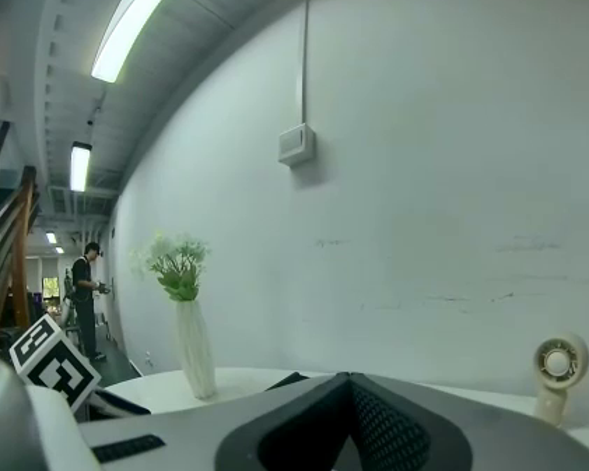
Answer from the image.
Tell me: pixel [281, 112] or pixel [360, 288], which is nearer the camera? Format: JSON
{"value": "pixel [360, 288]"}

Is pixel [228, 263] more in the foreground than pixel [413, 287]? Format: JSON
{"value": false}

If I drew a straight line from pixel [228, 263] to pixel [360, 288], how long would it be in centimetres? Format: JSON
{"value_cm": 49.0}

